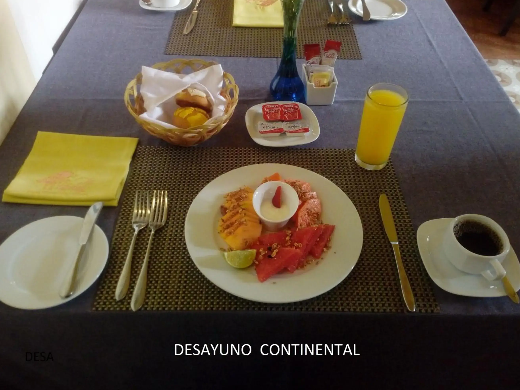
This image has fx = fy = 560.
How far does the silver knife @ (396, 247) lie from the point of view of this shot, in cm? Roughly is fine. -> 81 centimeters
Let me know the depth of the silver fork @ (154, 225). (in cm) Roughly is fine. -> 83 centimeters
Tell me the distance from the camera to the white saucer @ (44, 263). (in cm) Roughly is fine. -> 78 centimeters
Which is closer to the camera if you compare the spot at pixel (449, 283) and the yellow napkin @ (73, 170)? -> the spot at pixel (449, 283)
